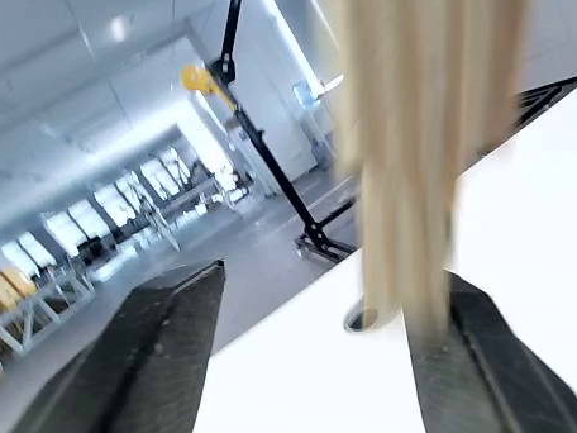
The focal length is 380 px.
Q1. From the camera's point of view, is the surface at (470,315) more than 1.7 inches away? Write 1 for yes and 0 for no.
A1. 1

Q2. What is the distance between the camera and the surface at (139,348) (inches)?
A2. about 2.4 inches

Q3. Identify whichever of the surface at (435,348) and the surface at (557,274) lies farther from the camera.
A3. the surface at (557,274)

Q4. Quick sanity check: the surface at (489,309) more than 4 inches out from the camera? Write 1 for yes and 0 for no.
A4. 0

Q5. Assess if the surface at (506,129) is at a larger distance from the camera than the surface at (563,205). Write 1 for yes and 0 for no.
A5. 0

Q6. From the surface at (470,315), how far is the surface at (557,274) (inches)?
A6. about 9.3 inches

